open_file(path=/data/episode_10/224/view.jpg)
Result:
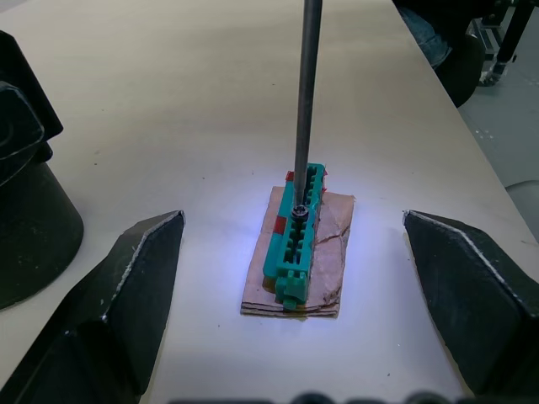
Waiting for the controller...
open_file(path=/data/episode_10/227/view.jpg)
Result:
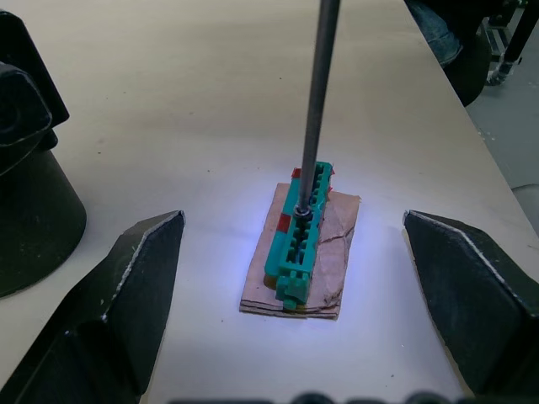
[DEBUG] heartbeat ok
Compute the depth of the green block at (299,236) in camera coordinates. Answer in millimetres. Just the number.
96
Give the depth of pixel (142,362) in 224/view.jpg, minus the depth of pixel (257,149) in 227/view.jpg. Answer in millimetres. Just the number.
-67
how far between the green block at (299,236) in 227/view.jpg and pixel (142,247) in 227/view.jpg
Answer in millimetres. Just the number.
43
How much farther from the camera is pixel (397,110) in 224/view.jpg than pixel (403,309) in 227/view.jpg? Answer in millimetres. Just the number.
70
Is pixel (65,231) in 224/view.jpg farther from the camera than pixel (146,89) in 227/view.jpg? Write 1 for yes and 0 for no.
0
